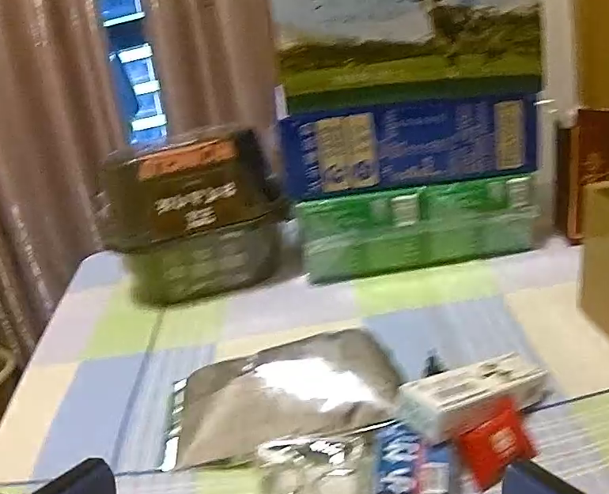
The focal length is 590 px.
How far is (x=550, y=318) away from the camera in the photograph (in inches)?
20.78

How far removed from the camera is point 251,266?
2.128 feet

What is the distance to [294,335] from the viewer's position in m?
0.562

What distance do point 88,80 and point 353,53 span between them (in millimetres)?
1104

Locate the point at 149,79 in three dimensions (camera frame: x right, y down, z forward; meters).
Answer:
(-0.412, -0.456, 1.512)

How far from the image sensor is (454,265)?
645 millimetres

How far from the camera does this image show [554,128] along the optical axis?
2.087 feet

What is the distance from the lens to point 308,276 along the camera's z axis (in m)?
0.638

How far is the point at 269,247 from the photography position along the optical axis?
65.2 centimetres

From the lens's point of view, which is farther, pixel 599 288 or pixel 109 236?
pixel 109 236

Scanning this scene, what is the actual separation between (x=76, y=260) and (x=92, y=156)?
30.0 cm

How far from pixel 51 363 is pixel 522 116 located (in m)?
0.553

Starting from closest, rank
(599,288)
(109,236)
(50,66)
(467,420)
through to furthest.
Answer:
(467,420) < (599,288) < (109,236) < (50,66)

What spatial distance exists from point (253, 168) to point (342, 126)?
0.103 m

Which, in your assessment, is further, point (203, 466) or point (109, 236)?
point (109, 236)

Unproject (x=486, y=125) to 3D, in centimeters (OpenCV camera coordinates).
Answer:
(18.8, -13.1, 59.4)

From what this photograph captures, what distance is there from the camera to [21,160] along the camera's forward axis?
1.467 m

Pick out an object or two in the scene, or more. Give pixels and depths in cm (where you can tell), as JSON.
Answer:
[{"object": "clear wrapper", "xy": [312, 491]}, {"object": "red packet", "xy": [497, 439], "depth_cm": 36.3}, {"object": "red bag", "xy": [608, 171]}, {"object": "silver foil pouch", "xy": [284, 392], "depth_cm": 41.1}, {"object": "dark tub", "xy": [197, 230], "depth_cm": 60.5}]
